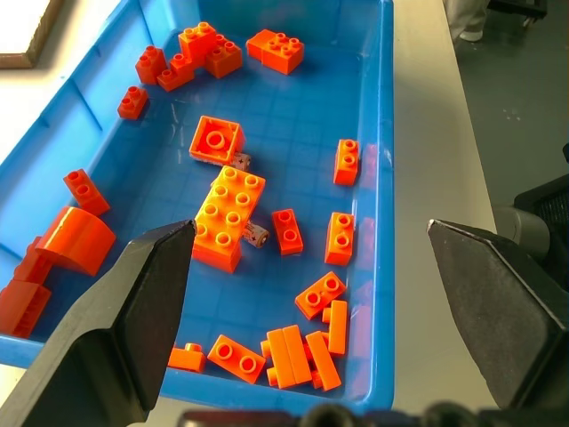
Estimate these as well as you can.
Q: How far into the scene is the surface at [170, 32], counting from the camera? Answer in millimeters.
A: The camera is 348 millimeters from the surface at [170, 32].
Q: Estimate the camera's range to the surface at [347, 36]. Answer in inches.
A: It's about 13.3 inches away.
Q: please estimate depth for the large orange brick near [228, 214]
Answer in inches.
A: Roughly 8.3 inches from the viewpoint.
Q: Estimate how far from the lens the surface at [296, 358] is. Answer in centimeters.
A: It's roughly 18.5 centimeters from the lens.
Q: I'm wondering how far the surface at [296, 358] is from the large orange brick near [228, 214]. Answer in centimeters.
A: About 9.0 centimeters apart.
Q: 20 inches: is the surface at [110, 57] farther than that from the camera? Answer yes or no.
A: no
